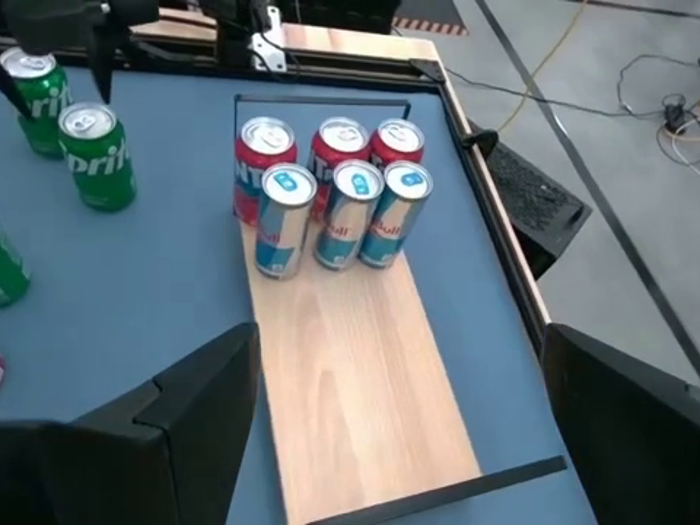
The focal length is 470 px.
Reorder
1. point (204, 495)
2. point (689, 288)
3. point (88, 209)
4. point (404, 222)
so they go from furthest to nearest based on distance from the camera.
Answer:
1. point (689, 288)
2. point (88, 209)
3. point (404, 222)
4. point (204, 495)

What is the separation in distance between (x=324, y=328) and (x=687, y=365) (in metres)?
1.841

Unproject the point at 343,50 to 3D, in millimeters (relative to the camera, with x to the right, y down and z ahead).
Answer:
(-12, -403, 896)

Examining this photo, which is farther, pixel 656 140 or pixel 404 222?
pixel 656 140

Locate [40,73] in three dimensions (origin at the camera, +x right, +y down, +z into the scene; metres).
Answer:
(-0.349, -0.213, 0.536)

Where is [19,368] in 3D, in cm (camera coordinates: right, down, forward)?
(-32.7, 10.5, 47.0)

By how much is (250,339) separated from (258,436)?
1.401ft

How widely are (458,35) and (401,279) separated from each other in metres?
2.661

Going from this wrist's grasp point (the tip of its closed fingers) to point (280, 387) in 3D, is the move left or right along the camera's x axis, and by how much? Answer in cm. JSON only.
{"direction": "left", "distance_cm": 8.3}

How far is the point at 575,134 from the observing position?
245.5cm

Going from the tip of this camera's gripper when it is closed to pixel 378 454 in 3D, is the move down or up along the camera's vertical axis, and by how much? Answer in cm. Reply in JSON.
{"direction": "down", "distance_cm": 16.8}

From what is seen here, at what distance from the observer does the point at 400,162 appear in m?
0.501

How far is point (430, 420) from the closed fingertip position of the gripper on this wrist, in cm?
41.2

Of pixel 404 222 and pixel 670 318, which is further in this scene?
pixel 670 318

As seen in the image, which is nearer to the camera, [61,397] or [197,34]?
[61,397]

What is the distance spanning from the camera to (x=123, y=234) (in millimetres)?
580

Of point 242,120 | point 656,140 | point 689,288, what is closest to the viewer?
point 242,120

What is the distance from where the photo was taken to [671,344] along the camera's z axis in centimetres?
179.3

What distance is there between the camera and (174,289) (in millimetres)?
554

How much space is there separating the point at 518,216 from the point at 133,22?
96.0 centimetres

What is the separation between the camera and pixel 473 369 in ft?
1.896

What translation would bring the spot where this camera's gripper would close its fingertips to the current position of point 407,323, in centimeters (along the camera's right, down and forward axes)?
(5.3, 5.1, 43.8)

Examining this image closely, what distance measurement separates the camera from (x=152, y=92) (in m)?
0.724

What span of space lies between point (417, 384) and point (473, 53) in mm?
2652

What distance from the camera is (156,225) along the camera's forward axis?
0.597 metres

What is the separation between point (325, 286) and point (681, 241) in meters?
2.268

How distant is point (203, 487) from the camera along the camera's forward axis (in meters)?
0.078
